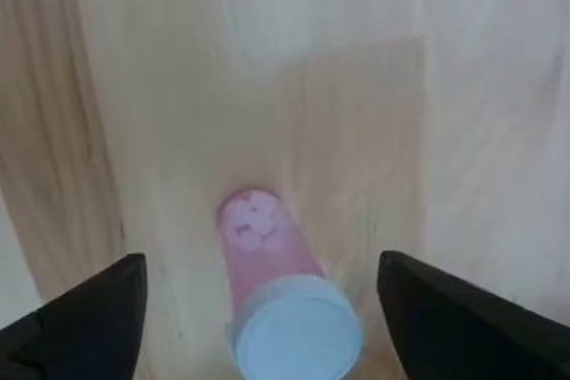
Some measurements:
<question>Under 1 cm from my fingertips to the pale cap at (297, 346)?</question>
<answer>No.</answer>
